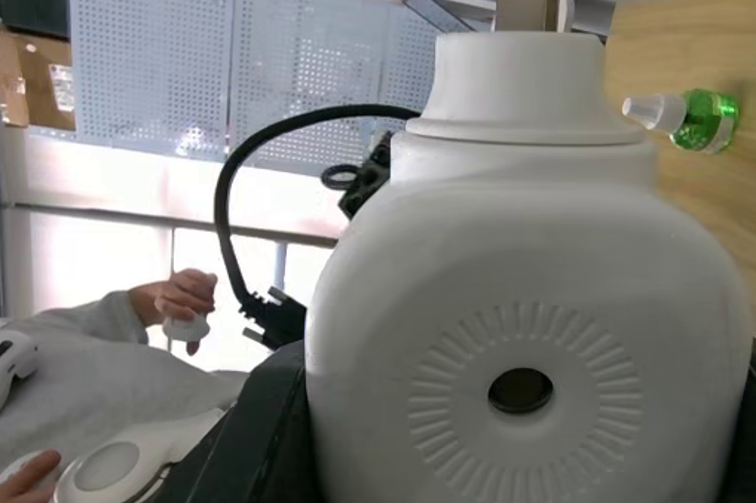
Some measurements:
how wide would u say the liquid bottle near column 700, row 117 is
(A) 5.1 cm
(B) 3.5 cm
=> (B)
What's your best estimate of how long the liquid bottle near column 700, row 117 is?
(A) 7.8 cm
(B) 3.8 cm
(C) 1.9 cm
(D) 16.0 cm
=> (A)
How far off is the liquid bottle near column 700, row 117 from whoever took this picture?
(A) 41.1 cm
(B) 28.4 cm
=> (A)
